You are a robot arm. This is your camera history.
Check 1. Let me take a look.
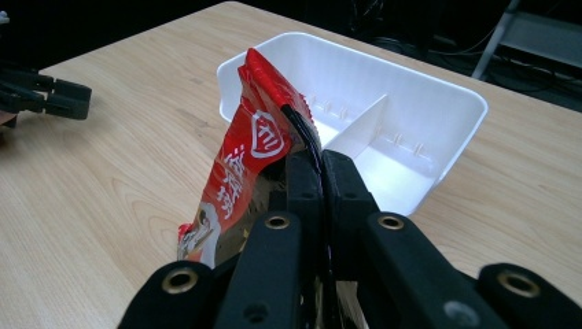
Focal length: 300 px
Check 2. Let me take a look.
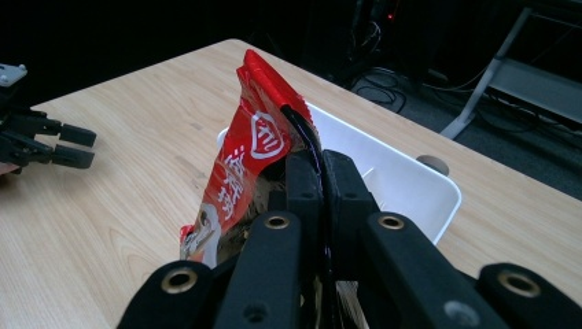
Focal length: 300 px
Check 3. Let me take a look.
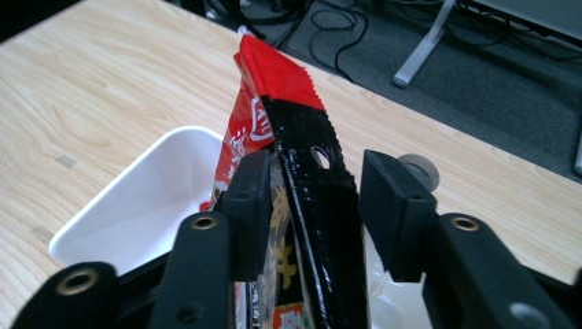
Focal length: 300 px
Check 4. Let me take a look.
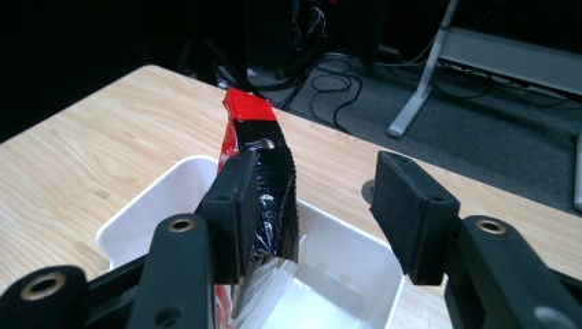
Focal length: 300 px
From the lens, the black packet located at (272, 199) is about 0.15 m away.
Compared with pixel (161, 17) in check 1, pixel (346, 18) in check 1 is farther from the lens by 0.41 m.
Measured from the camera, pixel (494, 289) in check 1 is 0.05 m away.
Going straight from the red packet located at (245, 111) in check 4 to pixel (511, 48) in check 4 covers 1.49 m.
